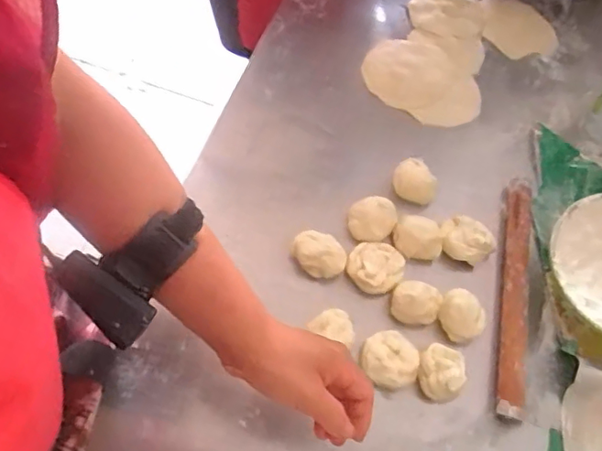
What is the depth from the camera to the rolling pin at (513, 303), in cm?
58.3
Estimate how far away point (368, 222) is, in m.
0.598
